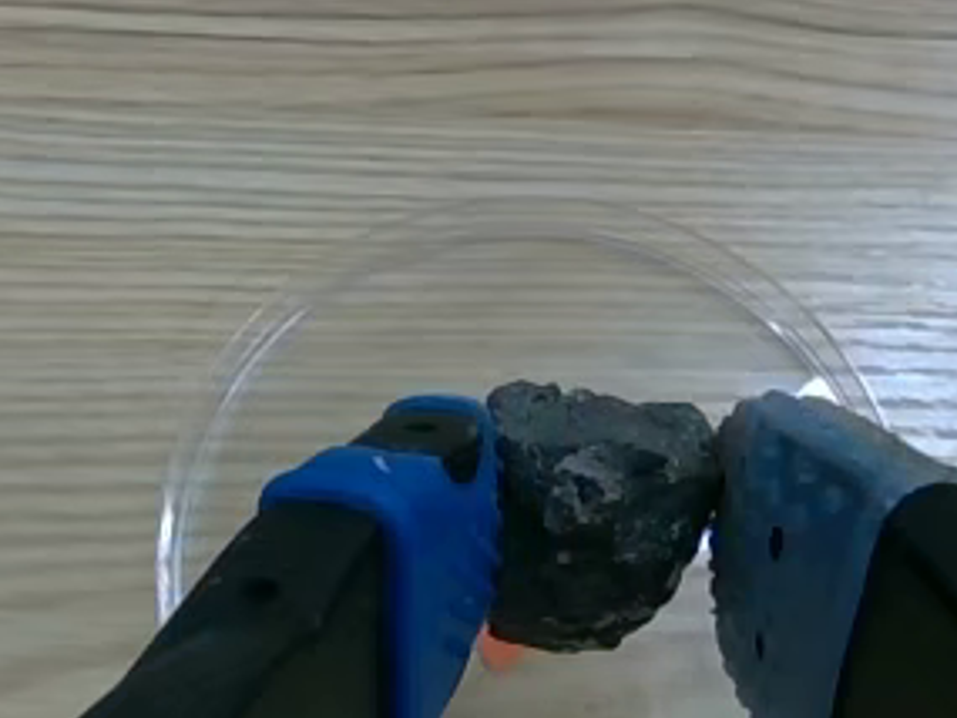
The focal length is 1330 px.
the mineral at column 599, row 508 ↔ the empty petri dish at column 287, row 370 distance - 2.3 in
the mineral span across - 0.9 in
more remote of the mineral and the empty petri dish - the empty petri dish
